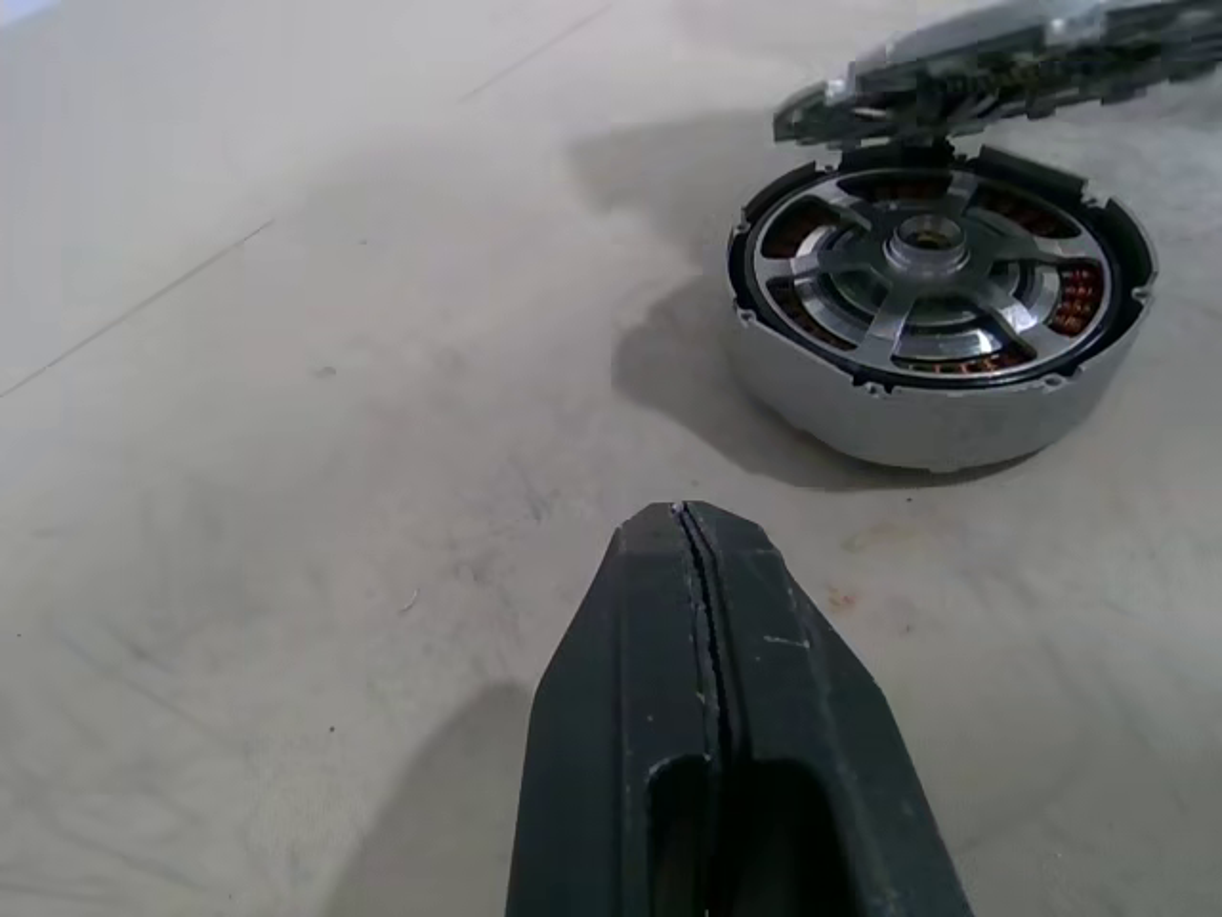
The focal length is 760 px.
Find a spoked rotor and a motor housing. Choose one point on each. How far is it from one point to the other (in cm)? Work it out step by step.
Spoked rotor: pixel (913, 270), depth ≈ 16.8 cm
Motor housing: pixel (898, 390), depth ≈ 14.9 cm
Offset in the image plane ≈ 3.1 cm
Depth offset = 16.8 - 14.9 = 1.9 cm
Distance = √(offset in the image plane² + depth offset²) = √(3.1² + 1.9²) = 3.6 cm
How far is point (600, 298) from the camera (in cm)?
22.6
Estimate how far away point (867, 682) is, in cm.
6.6
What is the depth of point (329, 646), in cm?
16.4
